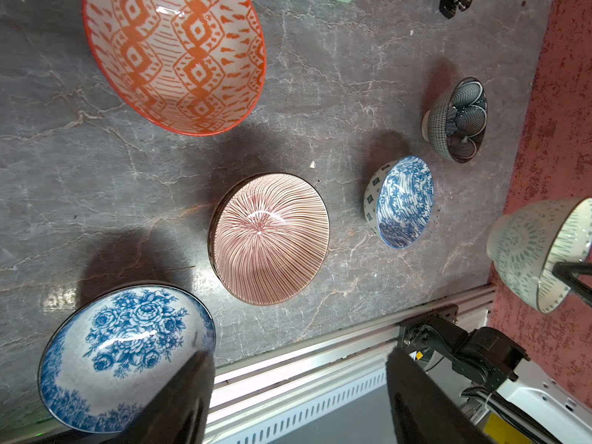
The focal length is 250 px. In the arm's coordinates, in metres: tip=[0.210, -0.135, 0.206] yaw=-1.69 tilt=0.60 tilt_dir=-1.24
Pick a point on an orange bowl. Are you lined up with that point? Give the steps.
Orange bowl: at (179, 50)
Spot straight below the gripper: (216, 256)
Offset right in the image ≈ -0.006 m
Offset up in the image ≈ 0.155 m
Image right, in the arm's axes = (cos(yaw), sin(yaw)) = (cos(-1.69), sin(-1.69)) = (-0.119, -0.993)
Image up, in the arm's axes = (-sin(yaw), cos(yaw)) = (0.993, -0.119)
Move = offset right × image right + offset up × image up = -0.006 × (-0.119, -0.993) + 0.155 × (0.993, -0.119) = (0.155, -0.012) m
Target = tip + move = (0.210, -0.135) + (0.155, -0.012) = (0.365, -0.147) m
Distance to move = √(0.155² + (-0.012)²) = 0.155 m
Lined up (within 0.02 m)? 0.155 ≥ 0.02, so no
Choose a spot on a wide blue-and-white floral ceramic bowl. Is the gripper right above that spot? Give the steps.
Wide blue-and-white floral ceramic bowl: at (400, 188)
Spot straight below the gripper: (216, 256)
Offset right in the image ≈ 0.290 m
Offset up in the image ≈ 0.029 m
Image right, in the arm's axes = (cos(yaw), sin(yaw)) = (cos(-1.69), sin(-1.69)) = (-0.119, -0.993)
Image up, in the arm's axes = (-sin(yaw), cos(yaw)) = (0.993, -0.119)
Move = offset right × image right + offset up × image up = 0.290 × (-0.119, -0.993) + 0.029 × (0.993, -0.119) = (-0.006, -0.291) m
Target = tip + move = (0.210, -0.135) + (-0.006, -0.291) = (0.204, -0.426) m
Distance to move = √((-0.006)² + (-0.291)²) = 0.291 m
Lined up (within 0.02 m)? 0.291 ≥ 0.02, so no
